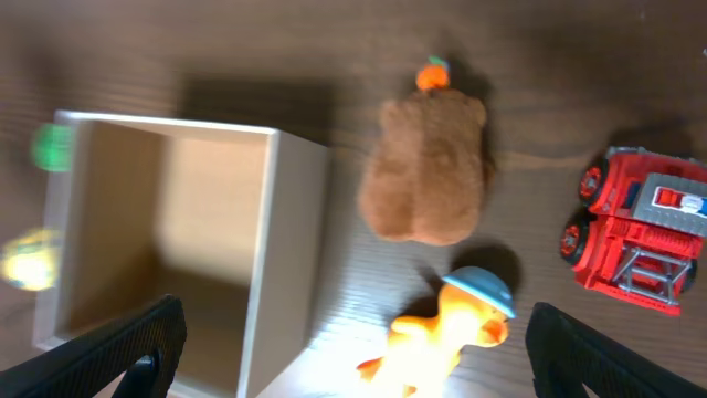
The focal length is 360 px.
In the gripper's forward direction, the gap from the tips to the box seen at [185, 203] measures 257 mm.
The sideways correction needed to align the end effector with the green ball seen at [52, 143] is 326 mm left.
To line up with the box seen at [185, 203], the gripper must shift left.
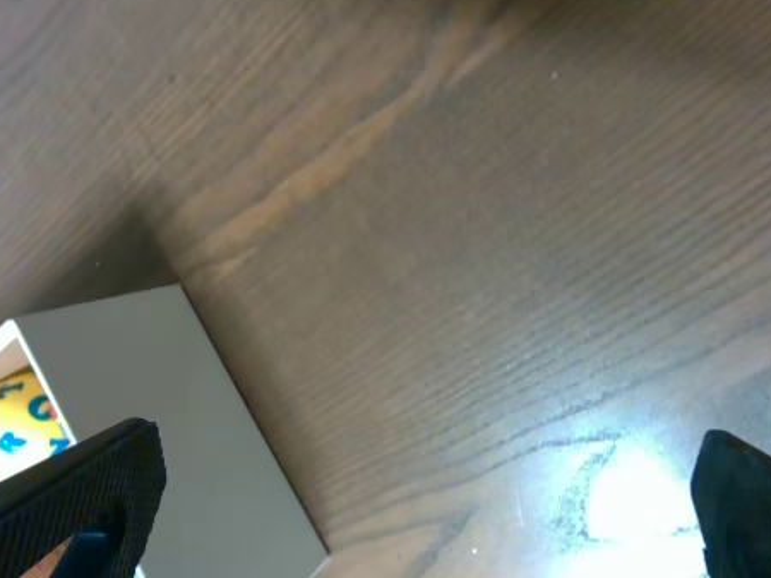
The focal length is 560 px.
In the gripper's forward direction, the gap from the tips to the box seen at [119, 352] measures 164 mm.
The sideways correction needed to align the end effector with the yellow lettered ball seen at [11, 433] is 213 mm left.
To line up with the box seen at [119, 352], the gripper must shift left.
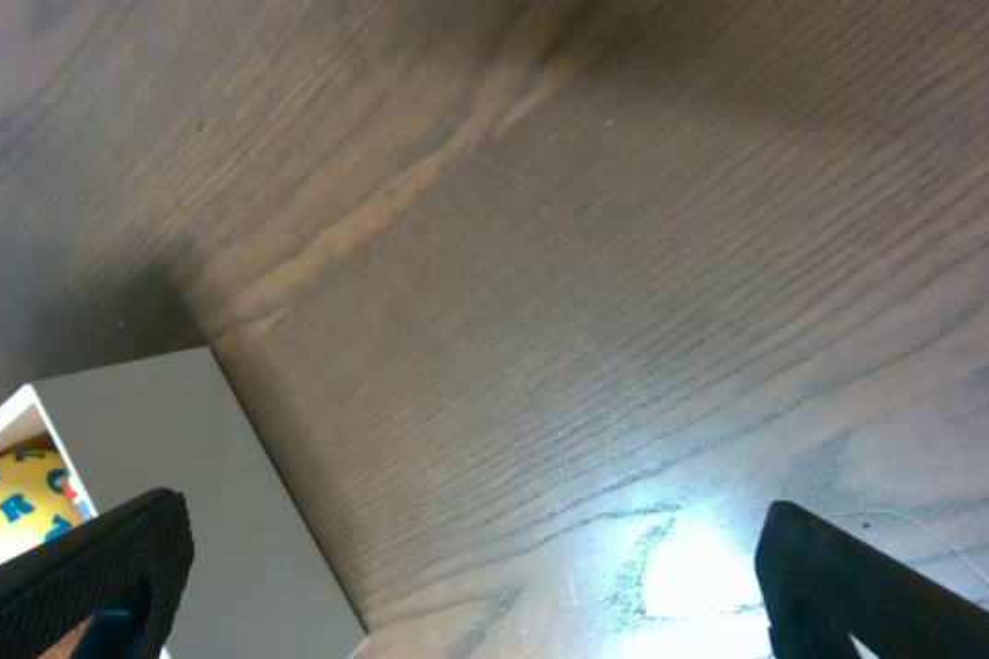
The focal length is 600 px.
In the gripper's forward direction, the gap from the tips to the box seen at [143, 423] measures 162 mm.
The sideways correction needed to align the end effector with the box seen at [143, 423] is 153 mm left.
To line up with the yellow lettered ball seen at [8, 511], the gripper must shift left.
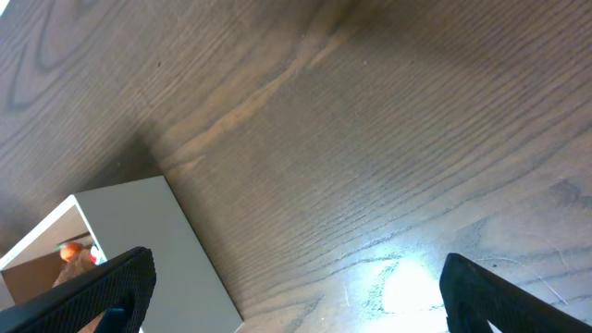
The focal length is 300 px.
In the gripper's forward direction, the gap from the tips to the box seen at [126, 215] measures 158 mm.
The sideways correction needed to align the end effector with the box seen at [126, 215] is 155 mm left.
